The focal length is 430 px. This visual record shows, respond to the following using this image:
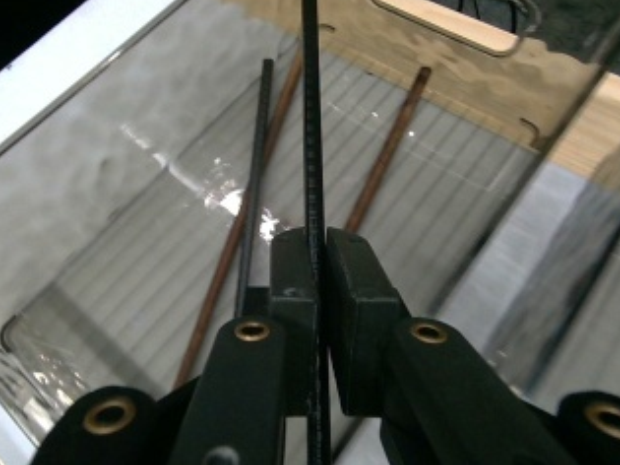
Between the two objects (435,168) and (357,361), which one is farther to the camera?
(435,168)

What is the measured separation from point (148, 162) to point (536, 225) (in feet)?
0.632

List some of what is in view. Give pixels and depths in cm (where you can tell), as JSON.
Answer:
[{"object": "bin", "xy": [99, 239], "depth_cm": 21.2}, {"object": "chopstick", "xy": [311, 121]}, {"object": "sticks", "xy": [252, 180], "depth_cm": 22.1}]

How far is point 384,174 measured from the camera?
0.734 feet

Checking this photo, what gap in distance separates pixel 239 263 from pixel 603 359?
0.523 feet

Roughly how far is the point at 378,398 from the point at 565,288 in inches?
6.18

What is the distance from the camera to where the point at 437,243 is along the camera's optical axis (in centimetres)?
20.8

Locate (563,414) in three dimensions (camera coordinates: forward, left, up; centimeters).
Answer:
(5.8, -3.2, -2.3)

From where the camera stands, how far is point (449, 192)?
8.62 inches

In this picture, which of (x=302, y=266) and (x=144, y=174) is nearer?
(x=302, y=266)

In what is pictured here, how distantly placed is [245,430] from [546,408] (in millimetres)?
169

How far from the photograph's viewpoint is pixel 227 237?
21.1 cm

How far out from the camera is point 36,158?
0.161 meters

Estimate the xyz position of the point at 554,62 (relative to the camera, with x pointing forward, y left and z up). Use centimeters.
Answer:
(20.2, -11.0, 7.7)

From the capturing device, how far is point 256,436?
4.9cm

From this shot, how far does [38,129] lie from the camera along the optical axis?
0.507ft

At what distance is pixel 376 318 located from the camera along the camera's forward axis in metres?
0.074

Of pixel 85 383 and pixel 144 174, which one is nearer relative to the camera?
pixel 85 383
